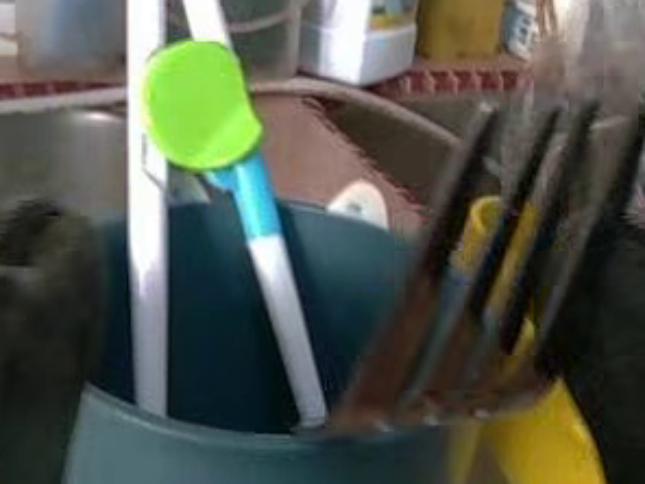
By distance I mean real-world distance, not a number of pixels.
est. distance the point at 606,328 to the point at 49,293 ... 5.3 cm.
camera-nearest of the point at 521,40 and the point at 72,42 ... The point at 72,42.
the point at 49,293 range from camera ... 7.9 cm.
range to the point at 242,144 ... 18.4 cm.
